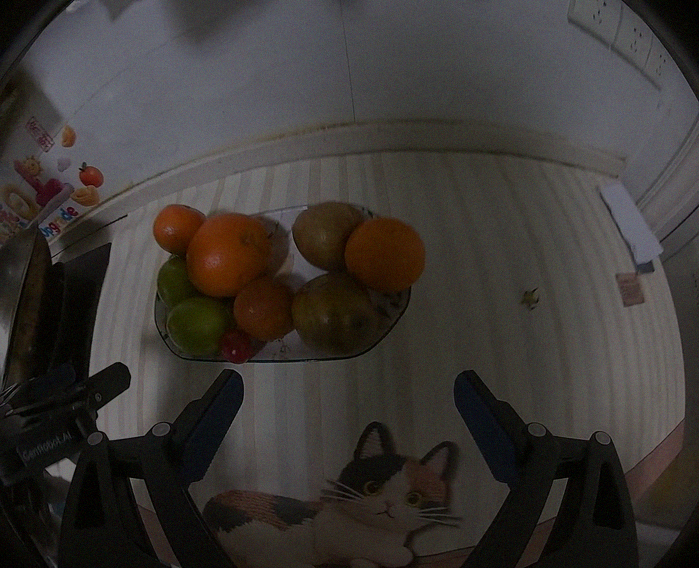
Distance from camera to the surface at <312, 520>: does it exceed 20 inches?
Nope.
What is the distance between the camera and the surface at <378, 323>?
Around 7.9 inches.
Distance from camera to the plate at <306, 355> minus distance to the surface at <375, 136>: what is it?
-3.4 inches.
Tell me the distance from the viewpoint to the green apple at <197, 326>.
It's 8.0 inches away.
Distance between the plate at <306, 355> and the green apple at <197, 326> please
Looks like 3.9 inches.
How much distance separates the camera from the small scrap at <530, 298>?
Somewhere near 9.4 inches.
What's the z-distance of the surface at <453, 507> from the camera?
Looks like 7.0 inches.
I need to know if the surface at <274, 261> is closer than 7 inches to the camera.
Nope.
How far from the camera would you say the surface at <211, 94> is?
Depth: 8.7 inches.
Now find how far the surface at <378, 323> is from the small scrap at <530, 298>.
Somewhere around 6.9 inches.
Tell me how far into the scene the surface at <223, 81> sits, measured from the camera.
Its depth is about 8.3 inches.
